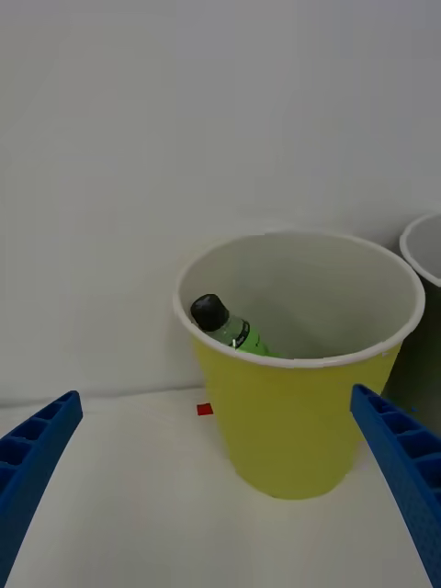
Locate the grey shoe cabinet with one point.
No grey shoe cabinet visible
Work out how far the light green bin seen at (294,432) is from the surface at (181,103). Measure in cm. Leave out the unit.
31.1
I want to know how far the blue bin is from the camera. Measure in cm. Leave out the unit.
Not in frame
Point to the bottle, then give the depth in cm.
(231,326), 32.5 cm
